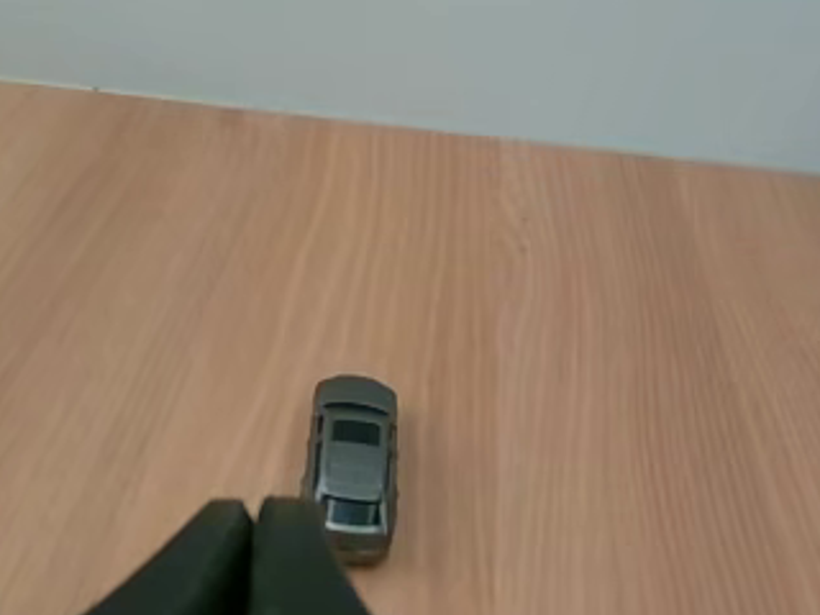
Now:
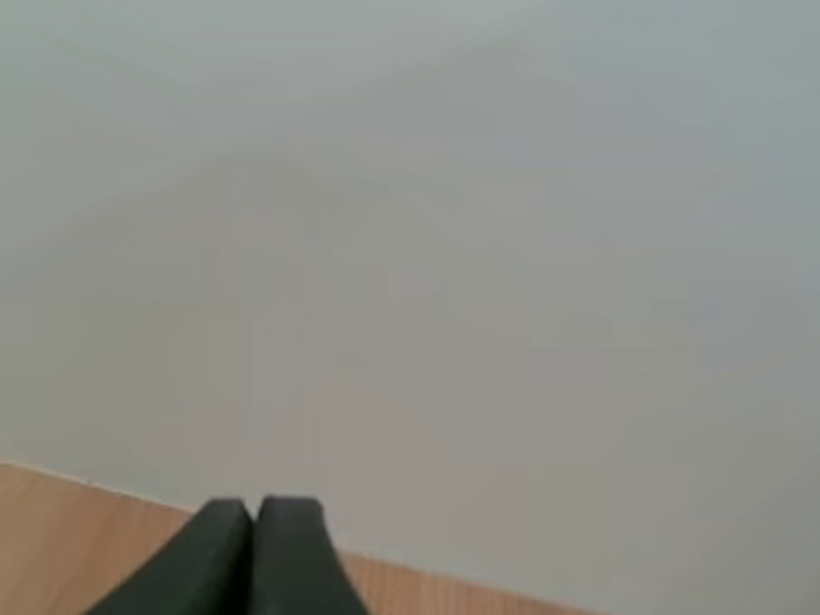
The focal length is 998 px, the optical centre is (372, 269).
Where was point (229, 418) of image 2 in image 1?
out of view
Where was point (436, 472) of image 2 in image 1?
[506, 5]
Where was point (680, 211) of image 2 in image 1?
out of view
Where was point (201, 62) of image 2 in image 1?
out of view
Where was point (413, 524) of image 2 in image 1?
[484, 78]
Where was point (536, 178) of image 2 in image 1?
out of view
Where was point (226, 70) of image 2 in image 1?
out of view
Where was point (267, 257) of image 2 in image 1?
out of view
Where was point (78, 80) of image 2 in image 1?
out of view
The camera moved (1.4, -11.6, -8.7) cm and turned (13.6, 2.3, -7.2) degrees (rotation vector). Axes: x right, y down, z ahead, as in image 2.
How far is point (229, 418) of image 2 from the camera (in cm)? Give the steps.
In image 1: out of view, so can't triangulate
Estimated depth: about 55.5 cm
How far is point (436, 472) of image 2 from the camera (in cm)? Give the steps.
In image 1: (506, 5)
Lens distortion: small
With the camera's turn undone = (506, 5) rotated by (-13.6, -2.3, 7.2) degrees = (478, 263)
Parallax in y = 263 - 472 = -209 px
Pixels from centre = 263 - 269 = -6 px
Depth = (focal length * move down - pixels from centre * move ahead) / parallax = (998 * (-11.6) - (-6) * (-8.7)) / (-209) = (-11576.8 - 52.2) / (-209) = -11629 / (-209) = 55.6 cm
